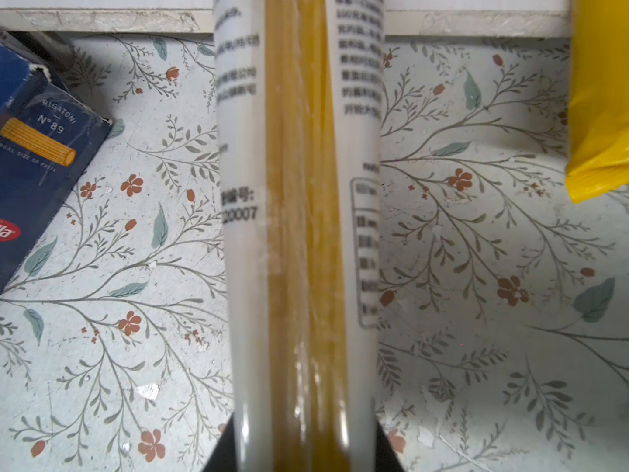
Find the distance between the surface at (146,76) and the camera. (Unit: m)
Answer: 0.236 meters.
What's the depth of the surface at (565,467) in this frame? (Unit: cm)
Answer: 17.8 centimeters.
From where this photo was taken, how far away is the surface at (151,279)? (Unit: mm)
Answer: 207 millimeters.
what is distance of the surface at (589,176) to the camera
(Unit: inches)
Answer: 4.8 inches.
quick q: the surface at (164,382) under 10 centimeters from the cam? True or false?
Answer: False.
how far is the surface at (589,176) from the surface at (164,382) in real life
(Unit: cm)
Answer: 25.0 centimeters.
